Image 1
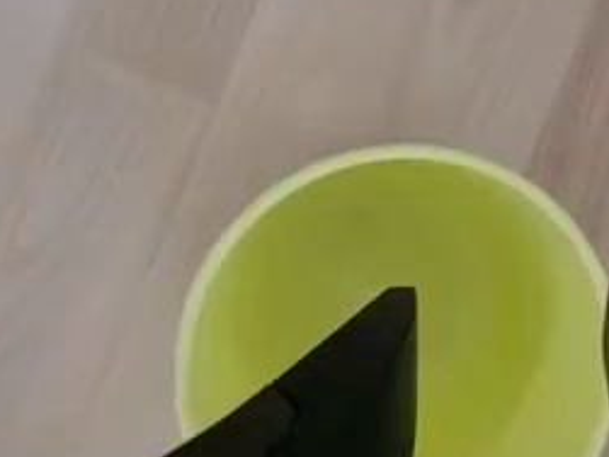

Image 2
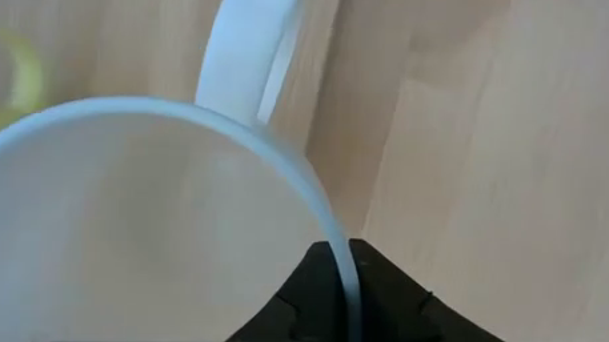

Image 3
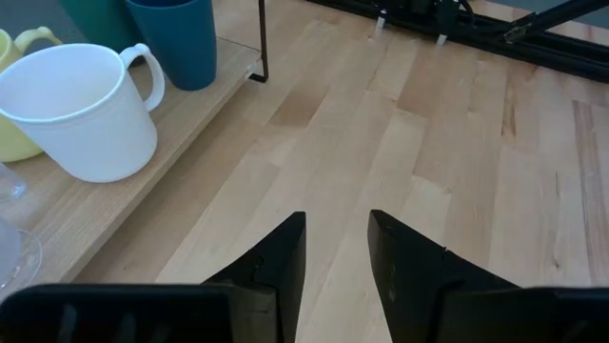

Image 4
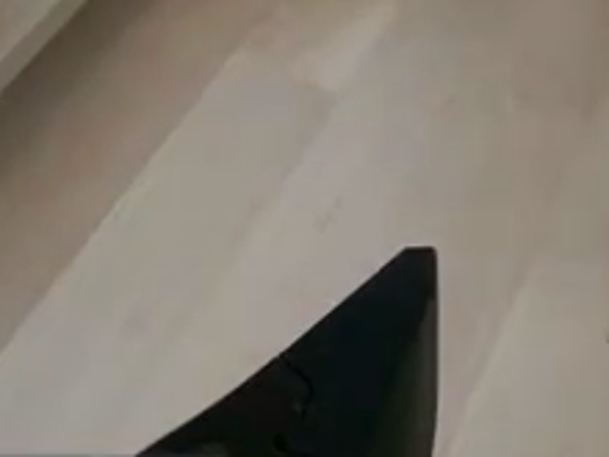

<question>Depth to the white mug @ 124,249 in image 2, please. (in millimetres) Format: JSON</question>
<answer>{"estimate_mm": 131}</answer>
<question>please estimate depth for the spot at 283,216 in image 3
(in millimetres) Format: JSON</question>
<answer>{"estimate_mm": 325}</answer>
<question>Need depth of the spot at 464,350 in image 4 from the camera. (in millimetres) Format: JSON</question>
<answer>{"estimate_mm": 305}</answer>
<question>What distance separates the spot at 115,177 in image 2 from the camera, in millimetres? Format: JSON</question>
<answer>{"estimate_mm": 122}</answer>
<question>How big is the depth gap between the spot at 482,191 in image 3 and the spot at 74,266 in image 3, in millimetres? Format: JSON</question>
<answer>{"estimate_mm": 119}</answer>
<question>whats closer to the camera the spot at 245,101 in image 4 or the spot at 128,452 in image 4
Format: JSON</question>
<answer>{"estimate": "spot at 128,452 in image 4"}</answer>
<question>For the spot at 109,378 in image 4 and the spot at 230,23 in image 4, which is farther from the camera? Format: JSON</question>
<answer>{"estimate": "spot at 230,23 in image 4"}</answer>
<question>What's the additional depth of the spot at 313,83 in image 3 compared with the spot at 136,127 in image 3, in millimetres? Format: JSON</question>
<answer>{"estimate_mm": 196}</answer>
